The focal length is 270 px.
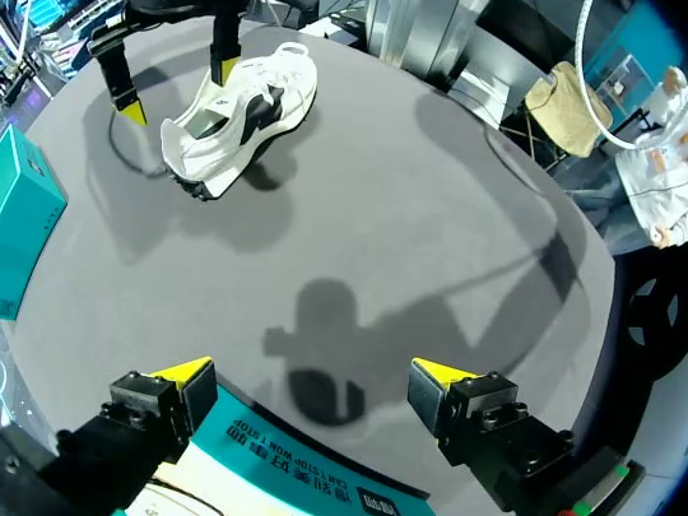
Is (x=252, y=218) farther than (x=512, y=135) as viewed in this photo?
No

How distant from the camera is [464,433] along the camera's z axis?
0.204 ft

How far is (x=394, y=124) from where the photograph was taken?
0.40 m

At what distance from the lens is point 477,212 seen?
1.222ft

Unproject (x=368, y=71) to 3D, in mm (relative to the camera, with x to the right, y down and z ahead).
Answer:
(54, -356, 426)

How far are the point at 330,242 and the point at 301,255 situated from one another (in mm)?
39

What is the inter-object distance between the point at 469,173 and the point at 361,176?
0.602 ft

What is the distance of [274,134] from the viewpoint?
362 millimetres

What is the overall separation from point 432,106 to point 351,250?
1.058ft

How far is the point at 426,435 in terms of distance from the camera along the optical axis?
0.28 m

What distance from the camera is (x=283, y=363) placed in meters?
0.29

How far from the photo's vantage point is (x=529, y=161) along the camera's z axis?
425 mm

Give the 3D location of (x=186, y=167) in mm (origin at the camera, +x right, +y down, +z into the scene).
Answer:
(-181, -108, 263)

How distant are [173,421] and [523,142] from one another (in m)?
1.91

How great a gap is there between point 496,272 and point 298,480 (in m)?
0.36

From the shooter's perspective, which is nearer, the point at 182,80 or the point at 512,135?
the point at 182,80

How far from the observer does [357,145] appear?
37.5 cm

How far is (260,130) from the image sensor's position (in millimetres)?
323

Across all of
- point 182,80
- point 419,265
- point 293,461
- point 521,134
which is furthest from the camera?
point 521,134

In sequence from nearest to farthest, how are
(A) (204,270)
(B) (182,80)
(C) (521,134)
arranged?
(A) (204,270) < (B) (182,80) < (C) (521,134)

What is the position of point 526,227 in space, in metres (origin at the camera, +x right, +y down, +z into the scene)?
(0.312, -0.054, 0.381)

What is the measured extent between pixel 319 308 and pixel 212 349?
0.14 metres

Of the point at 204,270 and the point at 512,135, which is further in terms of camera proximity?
the point at 512,135
